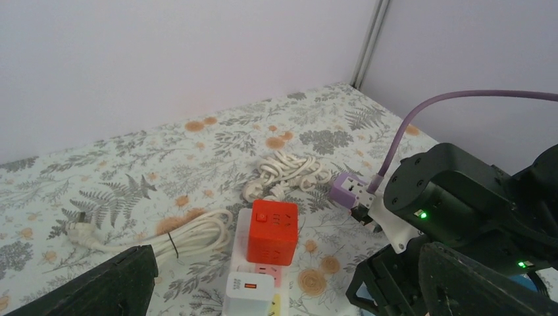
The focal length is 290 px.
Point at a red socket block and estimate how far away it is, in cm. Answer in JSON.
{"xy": [274, 224], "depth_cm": 35.2}
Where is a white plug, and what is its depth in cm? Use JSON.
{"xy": [251, 286], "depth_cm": 30.0}
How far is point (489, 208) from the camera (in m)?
0.203
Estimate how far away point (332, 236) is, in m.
0.457
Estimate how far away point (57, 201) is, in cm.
44.0
